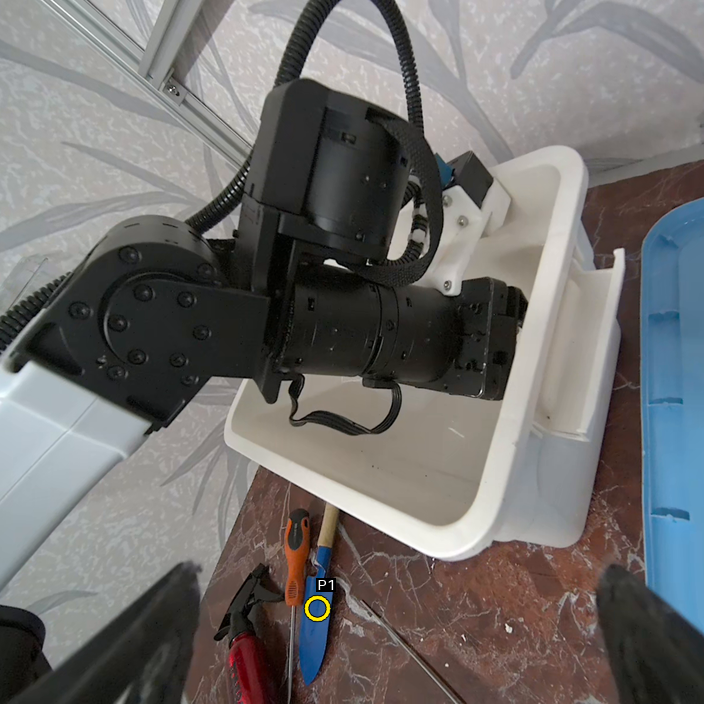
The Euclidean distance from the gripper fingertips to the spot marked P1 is 42 centimetres.
